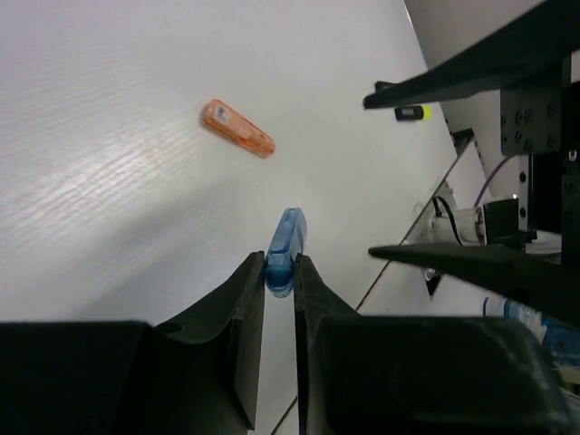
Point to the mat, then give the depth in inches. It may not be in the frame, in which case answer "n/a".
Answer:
n/a
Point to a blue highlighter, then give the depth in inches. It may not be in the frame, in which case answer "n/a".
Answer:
(286, 237), 6.4 inches
